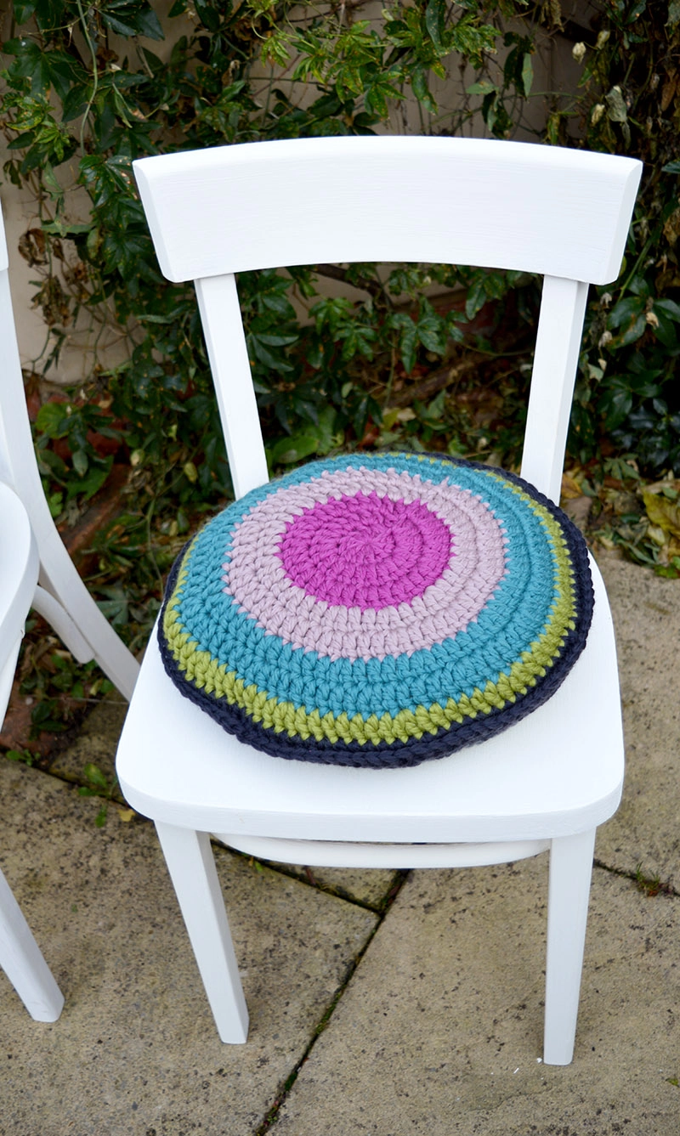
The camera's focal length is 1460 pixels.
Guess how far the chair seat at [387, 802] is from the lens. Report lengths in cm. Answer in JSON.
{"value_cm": 110.3}
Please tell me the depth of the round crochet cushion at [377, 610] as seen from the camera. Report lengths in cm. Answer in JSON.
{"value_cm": 111.8}
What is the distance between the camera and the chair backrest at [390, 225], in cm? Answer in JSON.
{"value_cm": 128.0}
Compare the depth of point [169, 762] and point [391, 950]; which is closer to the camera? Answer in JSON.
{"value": "point [169, 762]"}
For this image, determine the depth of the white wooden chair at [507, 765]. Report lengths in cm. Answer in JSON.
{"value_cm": 111.8}
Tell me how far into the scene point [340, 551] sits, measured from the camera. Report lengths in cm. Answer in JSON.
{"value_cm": 115.9}
